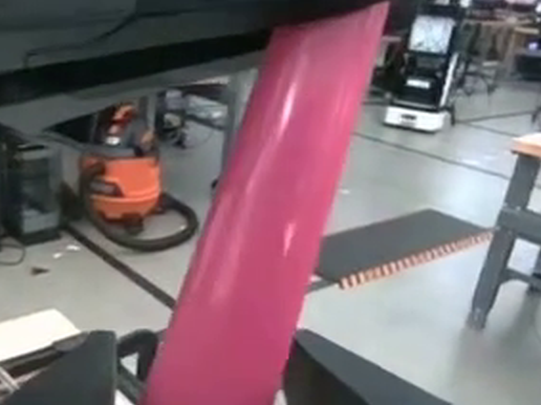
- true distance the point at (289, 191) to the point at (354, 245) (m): 3.5
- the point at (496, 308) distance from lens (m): 3.2
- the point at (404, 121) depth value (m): 6.3
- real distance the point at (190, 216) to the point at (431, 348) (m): 1.5
